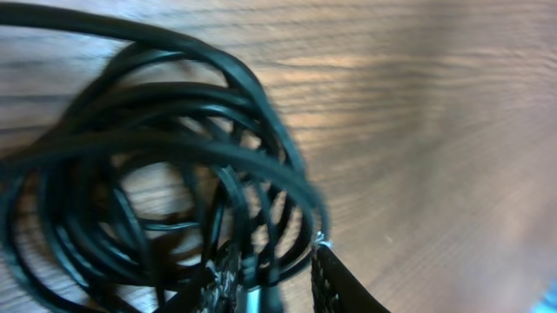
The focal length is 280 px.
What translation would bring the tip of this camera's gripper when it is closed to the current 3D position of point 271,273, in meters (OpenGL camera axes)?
(-0.002, -0.018, -0.030)

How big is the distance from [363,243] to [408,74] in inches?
5.23

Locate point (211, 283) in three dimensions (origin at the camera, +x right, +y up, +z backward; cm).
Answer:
(-1.6, -2.9, -6.4)

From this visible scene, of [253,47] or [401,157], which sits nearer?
[253,47]

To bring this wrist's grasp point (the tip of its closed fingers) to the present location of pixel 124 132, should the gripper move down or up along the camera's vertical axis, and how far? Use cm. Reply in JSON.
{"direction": "up", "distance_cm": 4.2}

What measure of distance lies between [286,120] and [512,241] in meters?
0.41

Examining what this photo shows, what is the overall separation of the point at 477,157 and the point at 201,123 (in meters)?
0.30

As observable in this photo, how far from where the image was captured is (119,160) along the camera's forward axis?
11.4cm

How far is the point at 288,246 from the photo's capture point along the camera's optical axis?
169mm

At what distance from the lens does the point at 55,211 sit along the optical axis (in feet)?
0.34

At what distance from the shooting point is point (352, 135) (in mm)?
189

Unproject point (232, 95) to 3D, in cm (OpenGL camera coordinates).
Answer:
(-2.0, 2.7, -12.2)

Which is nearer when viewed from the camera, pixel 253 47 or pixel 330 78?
pixel 253 47

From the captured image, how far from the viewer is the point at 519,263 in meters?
0.41

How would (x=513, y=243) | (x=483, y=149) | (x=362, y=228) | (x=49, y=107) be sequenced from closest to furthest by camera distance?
(x=49, y=107), (x=362, y=228), (x=483, y=149), (x=513, y=243)

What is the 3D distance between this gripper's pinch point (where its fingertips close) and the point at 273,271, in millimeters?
36

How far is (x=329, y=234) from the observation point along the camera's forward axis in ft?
0.61

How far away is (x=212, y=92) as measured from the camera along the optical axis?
0.12 meters

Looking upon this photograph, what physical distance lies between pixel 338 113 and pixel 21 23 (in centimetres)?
15.1

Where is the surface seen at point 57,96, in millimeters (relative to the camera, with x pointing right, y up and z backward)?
(-81, 22, -102)

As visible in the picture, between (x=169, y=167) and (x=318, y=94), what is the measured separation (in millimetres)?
95

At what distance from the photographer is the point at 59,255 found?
4.14 inches

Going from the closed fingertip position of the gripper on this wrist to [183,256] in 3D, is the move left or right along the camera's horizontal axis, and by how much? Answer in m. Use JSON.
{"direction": "left", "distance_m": 0.045}

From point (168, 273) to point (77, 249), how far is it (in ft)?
0.13

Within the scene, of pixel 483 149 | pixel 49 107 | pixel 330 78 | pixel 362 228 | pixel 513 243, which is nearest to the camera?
pixel 49 107

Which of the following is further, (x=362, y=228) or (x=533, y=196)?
(x=533, y=196)

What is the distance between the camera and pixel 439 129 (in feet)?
0.81
